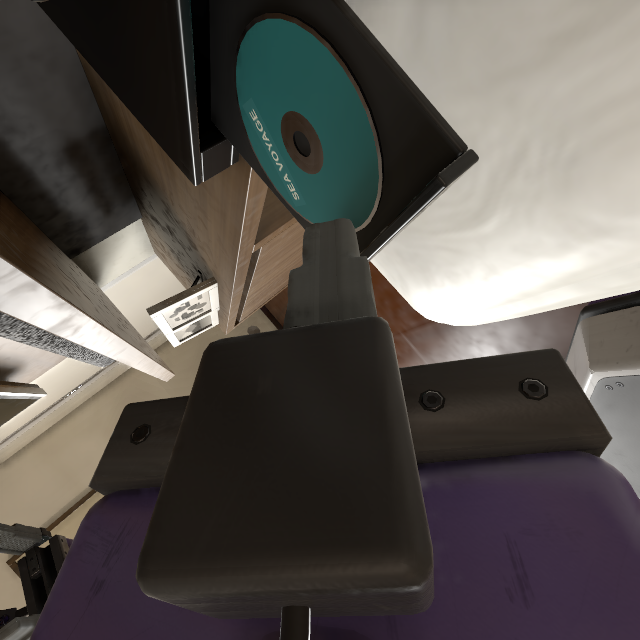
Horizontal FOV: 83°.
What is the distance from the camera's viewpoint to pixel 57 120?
1.656 feet

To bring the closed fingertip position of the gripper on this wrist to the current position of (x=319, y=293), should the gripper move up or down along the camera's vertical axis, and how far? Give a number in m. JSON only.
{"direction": "down", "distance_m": 0.022}

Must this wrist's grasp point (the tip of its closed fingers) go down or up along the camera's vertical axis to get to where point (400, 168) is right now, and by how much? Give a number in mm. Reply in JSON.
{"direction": "up", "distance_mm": 41}

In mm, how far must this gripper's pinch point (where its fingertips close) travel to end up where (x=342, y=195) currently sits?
71

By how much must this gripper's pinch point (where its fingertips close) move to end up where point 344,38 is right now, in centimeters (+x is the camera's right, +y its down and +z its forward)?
(0.4, -8.5, -0.7)

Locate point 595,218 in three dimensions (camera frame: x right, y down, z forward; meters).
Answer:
(0.152, -0.056, 0.199)

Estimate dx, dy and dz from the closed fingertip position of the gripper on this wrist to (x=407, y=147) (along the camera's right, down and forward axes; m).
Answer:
(0.033, -0.046, 0.004)

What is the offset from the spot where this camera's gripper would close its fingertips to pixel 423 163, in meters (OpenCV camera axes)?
(0.039, -0.038, 0.003)

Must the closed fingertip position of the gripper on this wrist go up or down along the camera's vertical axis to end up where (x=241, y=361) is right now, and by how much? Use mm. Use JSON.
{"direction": "down", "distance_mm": 37}

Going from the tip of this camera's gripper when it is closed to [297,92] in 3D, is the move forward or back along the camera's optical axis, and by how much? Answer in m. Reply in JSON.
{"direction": "forward", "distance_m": 0.030}

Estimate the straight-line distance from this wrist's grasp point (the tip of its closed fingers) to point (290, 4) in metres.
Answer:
0.108

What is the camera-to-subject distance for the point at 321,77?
16.7cm

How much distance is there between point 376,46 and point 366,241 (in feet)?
0.338

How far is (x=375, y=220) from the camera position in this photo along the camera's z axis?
207mm

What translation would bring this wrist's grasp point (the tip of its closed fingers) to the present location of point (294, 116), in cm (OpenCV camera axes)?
(-2.0, -8.2, 4.3)

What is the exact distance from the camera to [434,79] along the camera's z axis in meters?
0.208

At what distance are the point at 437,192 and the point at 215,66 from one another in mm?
177

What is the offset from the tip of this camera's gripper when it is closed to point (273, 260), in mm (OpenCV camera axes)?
(-96, -84, 541)

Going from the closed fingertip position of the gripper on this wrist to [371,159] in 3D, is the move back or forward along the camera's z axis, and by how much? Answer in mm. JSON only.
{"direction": "forward", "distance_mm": 22}

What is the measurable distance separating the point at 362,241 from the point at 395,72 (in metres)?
0.100
